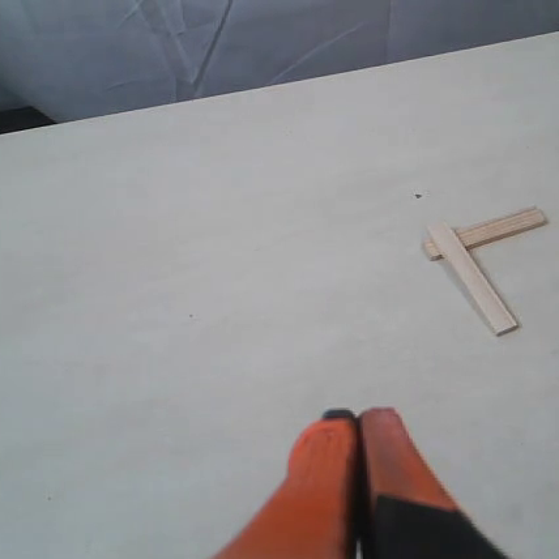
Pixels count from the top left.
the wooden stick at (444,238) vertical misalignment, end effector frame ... 0.080 m down
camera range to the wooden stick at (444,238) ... 0.536 m
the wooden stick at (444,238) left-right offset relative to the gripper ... 0.073 m to the right
